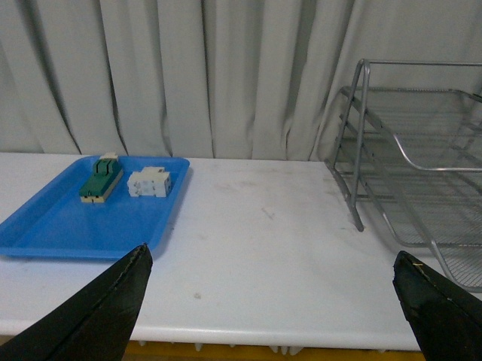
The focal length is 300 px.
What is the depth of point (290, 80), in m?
0.646
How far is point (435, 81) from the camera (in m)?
0.626
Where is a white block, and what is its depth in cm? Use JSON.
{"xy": [149, 183], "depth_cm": 59.4}
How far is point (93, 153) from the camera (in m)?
0.761
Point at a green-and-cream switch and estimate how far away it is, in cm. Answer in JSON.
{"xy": [99, 181], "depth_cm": 60.1}
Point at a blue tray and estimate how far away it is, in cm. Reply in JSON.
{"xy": [68, 225], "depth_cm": 52.8}
